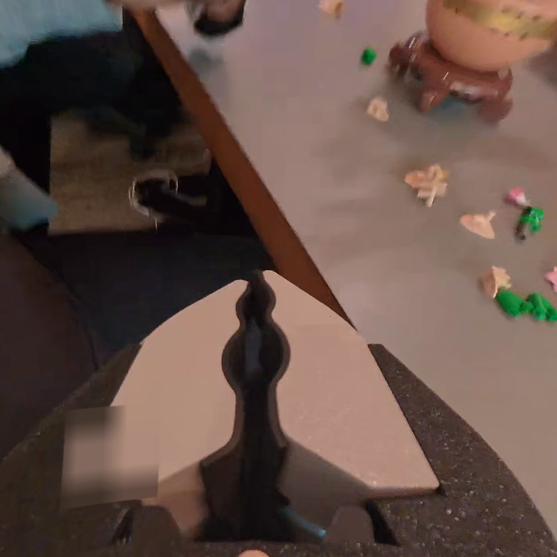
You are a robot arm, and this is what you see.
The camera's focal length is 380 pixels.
<question>What is the distance between the camera and pixel (170, 151)?
a) 609mm
b) 1270mm</question>
<answer>b</answer>
<question>Work out how far pixel (336, 42) is from the camera's viewpoint.
a) 675mm
b) 1433mm
c) 318mm</question>
<answer>c</answer>
<question>Work out how far pixel (259, 64) is from the camera's viewpoint.
a) 134mm
b) 270mm</question>
<answer>b</answer>
<question>Is pixel (264, 195) further away from the camera than pixel (186, 274)?
a) Yes
b) No</question>
<answer>b</answer>
<question>depth of pixel (227, 453)
a) 369mm
b) 208mm
c) 66mm
d) 117mm</question>
<answer>c</answer>
<question>How distant is pixel (264, 195) from pixel (170, 151)?
a) 2384mm
b) 1182mm
c) 585mm</question>
<answer>b</answer>
